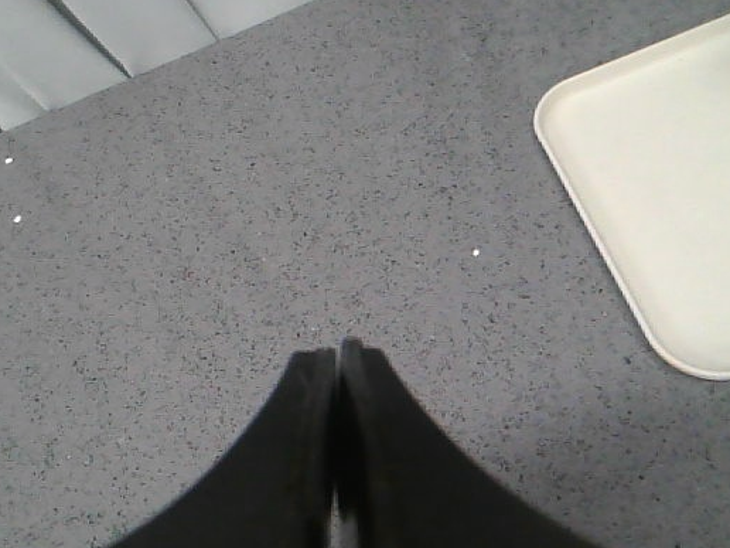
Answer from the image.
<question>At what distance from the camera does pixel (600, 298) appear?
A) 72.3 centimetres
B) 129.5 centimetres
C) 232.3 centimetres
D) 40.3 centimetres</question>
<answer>D) 40.3 centimetres</answer>
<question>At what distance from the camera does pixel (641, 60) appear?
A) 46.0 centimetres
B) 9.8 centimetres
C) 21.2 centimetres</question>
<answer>A) 46.0 centimetres</answer>
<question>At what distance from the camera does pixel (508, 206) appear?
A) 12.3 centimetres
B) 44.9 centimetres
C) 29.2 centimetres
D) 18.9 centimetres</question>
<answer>B) 44.9 centimetres</answer>
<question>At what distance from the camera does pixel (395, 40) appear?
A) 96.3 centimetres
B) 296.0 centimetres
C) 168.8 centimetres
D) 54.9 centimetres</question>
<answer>D) 54.9 centimetres</answer>
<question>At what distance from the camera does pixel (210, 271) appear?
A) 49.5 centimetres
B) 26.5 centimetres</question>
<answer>A) 49.5 centimetres</answer>
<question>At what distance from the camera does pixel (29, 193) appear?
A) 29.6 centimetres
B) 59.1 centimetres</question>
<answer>B) 59.1 centimetres</answer>
